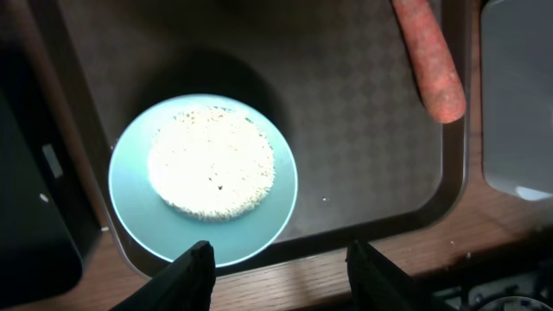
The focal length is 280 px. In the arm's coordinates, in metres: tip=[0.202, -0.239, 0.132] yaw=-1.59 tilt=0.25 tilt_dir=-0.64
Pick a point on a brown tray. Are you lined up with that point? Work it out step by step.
Brown tray: pixel (306, 59)
Going straight down, the gripper lands at: (252, 158)
Offset right in the picture ≈ 0.043 m
Offset up in the picture ≈ 0.075 m
Picture right, in the arm's axes = (cos(yaw), sin(yaw)) = (cos(-1.59), sin(-1.59)) = (-0.019, -1.000)
Picture up, in the arm's axes = (-sin(yaw), cos(yaw)) = (1.000, -0.019)
Move = offset right × picture right + offset up × picture up = 0.043 × (-0.019, -1.000) + 0.075 × (1.000, -0.019) = (0.074, -0.044) m
Goal = tip + move = (0.202, -0.239) + (0.074, -0.044) = (0.276, -0.283) m
Distance to move = √(0.074² + (-0.044)²) = 0.086 m
Lined up (within 0.02 m)? 0.086 ≥ 0.02, so no
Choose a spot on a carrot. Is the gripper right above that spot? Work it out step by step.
Carrot: pixel (438, 81)
Going straight down, the gripper lands at: (252, 158)
Offset right in the picture ≈ 0.138 m
Offset up in the picture ≈ 0.060 m
Picture right, in the arm's axes = (cos(yaw), sin(yaw)) = (cos(-1.59), sin(-1.59)) = (-0.019, -1.000)
Picture up, in the arm's axes = (-sin(yaw), cos(yaw)) = (1.000, -0.019)
Move = offset right × picture right + offset up × picture up = 0.138 × (-0.019, -1.000) + 0.060 × (1.000, -0.019) = (0.057, -0.139) m
Goal = tip + move = (0.202, -0.239) + (0.057, -0.139) = (0.259, -0.378) m
Distance to move = √(0.057² + (-0.139)²) = 0.150 m
Lined up (within 0.02 m)? 0.150 ≥ 0.02, so no
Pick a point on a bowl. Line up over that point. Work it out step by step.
Bowl: pixel (162, 229)
Going straight down, the gripper lands at: (252, 158)
Offset right in the picture ≈ -0.068 m
Offset up in the picture ≈ -0.048 m
Picture right, in the arm's axes = (cos(yaw), sin(yaw)) = (cos(-1.59), sin(-1.59)) = (-0.019, -1.000)
Picture up, in the arm's axes = (-sin(yaw), cos(yaw)) = (1.000, -0.019)
Move = offset right × picture right + offset up × picture up = -0.068 × (-0.019, -1.000) + (-0.048) × (1.000, -0.019) = (-0.047, 0.069) m
Goal = tip + move = (0.202, -0.239) + (-0.047, 0.069) = (0.155, -0.170) m
Distance to move = √((-0.047)² + 0.069²) = 0.083 m
Lined up to begin with (within 0.02 m)? 0.083 ≥ 0.02, so no
